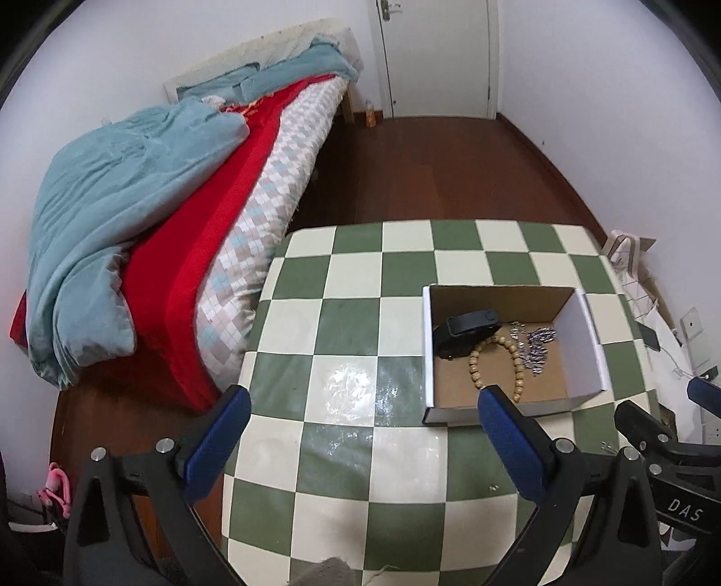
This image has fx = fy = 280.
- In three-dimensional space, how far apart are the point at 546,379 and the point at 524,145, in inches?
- The segment joining the point at 546,379 and the point at 524,145 has a length of 73.2 inches.
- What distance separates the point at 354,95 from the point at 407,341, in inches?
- The 3D distance between the point at 354,95 and the point at 407,341 comes to 84.2 inches.
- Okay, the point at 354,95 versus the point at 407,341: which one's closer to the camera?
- Of the point at 354,95 and the point at 407,341, nearest the camera position is the point at 407,341.
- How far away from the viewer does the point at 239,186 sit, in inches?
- The point at 239,186 has a depth from the camera of 20.1 inches.
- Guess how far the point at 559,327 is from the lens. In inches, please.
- The estimated depth of the point at 559,327 from the camera is 10.8 inches.
